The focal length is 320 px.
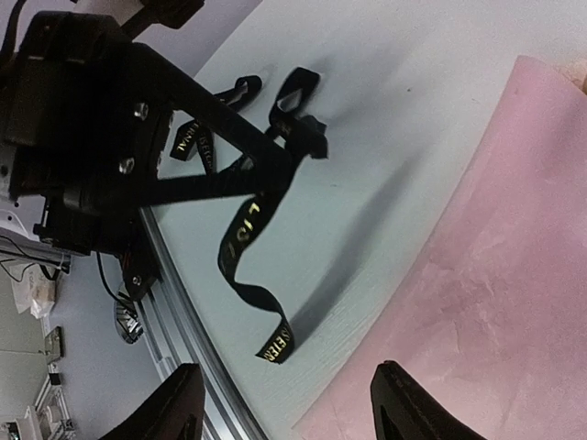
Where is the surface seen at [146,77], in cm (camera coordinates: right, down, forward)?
(-5.2, -5.3, 10.2)

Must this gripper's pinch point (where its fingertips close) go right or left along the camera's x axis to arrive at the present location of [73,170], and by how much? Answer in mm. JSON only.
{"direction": "left", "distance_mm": 84}

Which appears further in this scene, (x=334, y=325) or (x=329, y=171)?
(x=329, y=171)

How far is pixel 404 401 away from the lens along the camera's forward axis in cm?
6.6

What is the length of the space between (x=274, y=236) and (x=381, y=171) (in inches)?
4.75

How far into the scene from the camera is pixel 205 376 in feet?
1.002

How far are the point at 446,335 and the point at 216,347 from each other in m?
0.240

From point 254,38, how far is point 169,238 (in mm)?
323

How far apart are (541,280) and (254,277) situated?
0.254 metres

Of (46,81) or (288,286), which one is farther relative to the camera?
(288,286)

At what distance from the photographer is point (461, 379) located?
158mm

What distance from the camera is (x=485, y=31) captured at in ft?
0.763

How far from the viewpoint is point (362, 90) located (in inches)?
11.71

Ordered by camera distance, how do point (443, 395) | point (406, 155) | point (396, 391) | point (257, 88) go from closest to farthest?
point (396, 391), point (443, 395), point (406, 155), point (257, 88)

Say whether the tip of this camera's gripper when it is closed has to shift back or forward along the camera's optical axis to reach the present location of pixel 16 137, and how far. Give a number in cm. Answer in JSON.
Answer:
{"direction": "back", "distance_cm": 2.2}

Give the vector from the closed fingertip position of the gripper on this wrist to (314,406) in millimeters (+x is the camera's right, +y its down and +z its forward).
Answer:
(22, 113, 152)

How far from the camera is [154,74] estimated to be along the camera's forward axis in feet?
0.336

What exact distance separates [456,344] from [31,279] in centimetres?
82.7

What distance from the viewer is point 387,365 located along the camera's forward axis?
8.6 cm

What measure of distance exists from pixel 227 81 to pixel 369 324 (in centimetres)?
37.9

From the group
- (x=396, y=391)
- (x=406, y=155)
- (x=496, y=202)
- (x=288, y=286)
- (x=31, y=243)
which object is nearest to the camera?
(x=396, y=391)

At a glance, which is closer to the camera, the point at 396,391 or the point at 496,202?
the point at 396,391

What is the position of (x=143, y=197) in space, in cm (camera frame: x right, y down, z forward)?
(-5.3, -0.9, 11.0)

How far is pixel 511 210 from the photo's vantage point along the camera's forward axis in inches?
6.90

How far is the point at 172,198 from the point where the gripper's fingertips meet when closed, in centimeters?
7.8

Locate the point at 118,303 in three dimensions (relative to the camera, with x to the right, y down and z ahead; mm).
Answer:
(-257, 127, 426)

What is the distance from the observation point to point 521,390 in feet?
0.439
